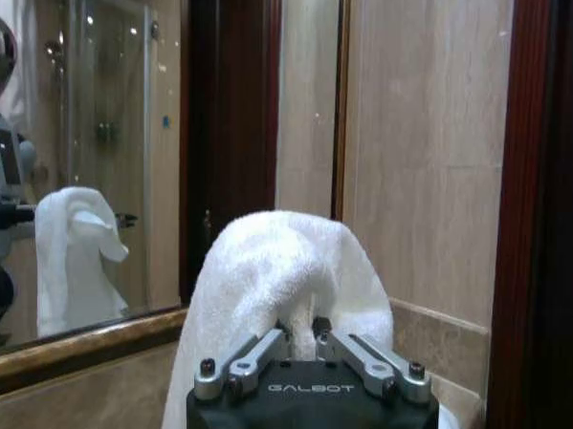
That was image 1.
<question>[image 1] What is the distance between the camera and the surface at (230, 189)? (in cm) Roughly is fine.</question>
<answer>150</answer>
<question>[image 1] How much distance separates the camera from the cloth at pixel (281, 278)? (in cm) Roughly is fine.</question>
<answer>19</answer>
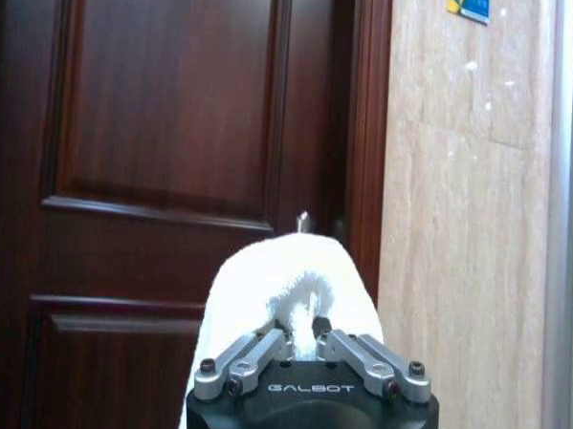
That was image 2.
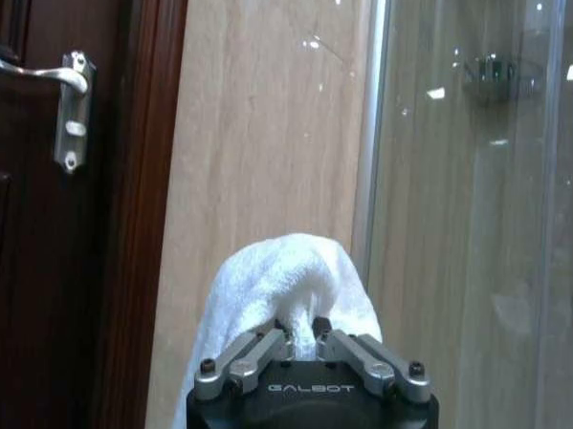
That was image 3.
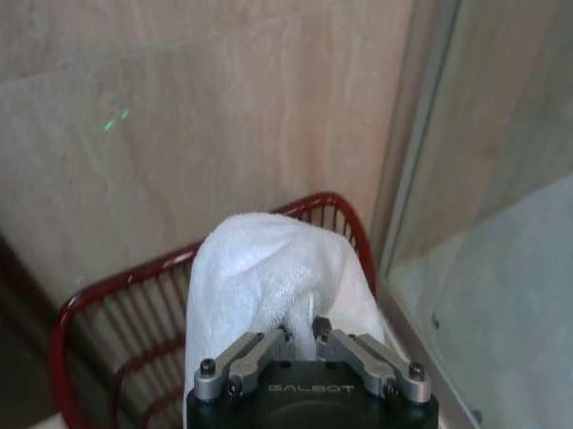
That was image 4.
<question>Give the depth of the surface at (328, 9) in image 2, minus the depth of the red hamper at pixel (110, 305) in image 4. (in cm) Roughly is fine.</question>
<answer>30</answer>
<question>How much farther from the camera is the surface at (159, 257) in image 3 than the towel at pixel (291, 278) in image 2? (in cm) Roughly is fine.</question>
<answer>29</answer>
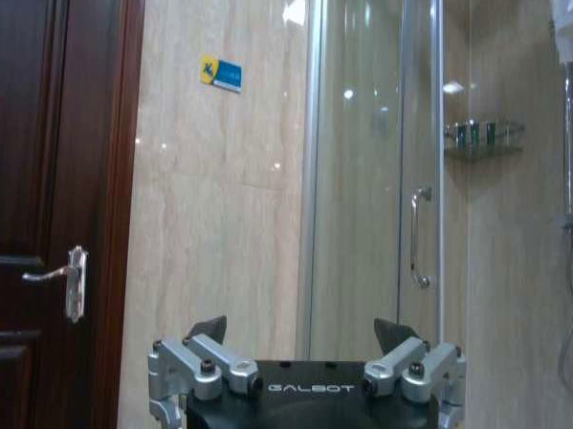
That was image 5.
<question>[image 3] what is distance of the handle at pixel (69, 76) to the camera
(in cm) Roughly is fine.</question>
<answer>46</answer>
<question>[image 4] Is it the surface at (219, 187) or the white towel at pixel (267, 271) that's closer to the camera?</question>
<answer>white towel at pixel (267, 271)</answer>
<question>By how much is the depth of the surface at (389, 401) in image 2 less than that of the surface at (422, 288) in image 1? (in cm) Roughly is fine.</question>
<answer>69</answer>
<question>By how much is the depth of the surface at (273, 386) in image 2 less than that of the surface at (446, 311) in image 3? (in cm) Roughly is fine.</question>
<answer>53</answer>
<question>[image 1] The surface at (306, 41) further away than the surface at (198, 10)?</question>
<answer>nope</answer>
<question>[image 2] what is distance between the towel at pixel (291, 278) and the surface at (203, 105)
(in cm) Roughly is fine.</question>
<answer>54</answer>
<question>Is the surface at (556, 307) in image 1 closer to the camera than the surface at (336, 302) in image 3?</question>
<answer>nope</answer>
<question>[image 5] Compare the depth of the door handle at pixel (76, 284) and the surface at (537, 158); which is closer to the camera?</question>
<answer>door handle at pixel (76, 284)</answer>
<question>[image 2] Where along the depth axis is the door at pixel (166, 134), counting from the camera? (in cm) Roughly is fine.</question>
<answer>64</answer>
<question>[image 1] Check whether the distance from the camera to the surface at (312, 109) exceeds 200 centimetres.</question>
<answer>nope</answer>
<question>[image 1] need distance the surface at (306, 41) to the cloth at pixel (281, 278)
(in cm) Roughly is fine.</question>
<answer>103</answer>
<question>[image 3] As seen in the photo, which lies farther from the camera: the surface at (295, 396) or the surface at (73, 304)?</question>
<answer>surface at (73, 304)</answer>
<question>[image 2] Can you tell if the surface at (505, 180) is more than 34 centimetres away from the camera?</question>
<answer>yep</answer>
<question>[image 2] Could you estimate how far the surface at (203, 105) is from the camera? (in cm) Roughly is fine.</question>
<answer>66</answer>
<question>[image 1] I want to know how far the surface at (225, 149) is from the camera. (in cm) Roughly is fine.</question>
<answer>153</answer>
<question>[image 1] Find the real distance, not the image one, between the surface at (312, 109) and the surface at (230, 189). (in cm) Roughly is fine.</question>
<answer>59</answer>
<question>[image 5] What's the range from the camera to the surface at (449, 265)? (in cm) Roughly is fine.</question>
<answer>133</answer>
